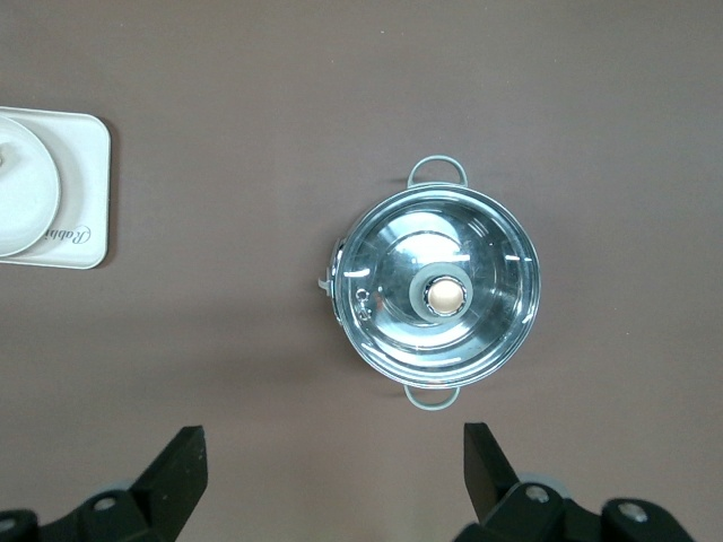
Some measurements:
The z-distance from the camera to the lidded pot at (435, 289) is 505 millimeters.
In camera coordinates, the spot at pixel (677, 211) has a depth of 631 millimeters.
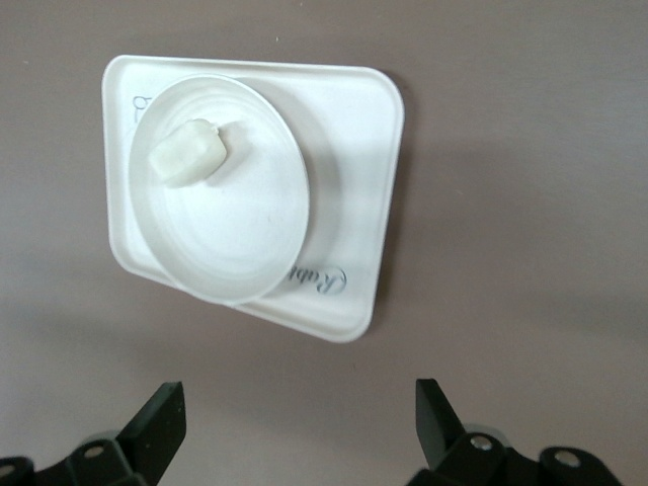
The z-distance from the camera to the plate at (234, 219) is 362 millimeters.
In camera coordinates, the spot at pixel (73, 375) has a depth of 540 millimeters.
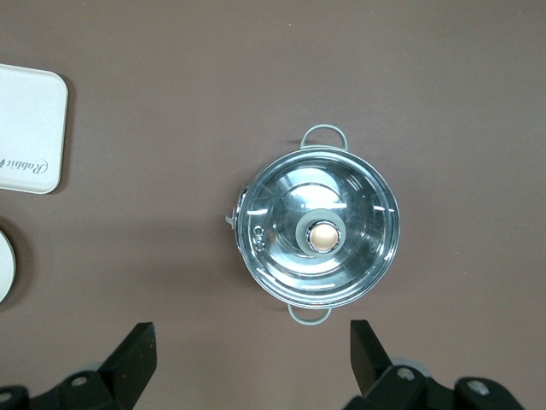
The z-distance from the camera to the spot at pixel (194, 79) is 594 millimeters.
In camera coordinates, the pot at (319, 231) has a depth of 473 millimeters.
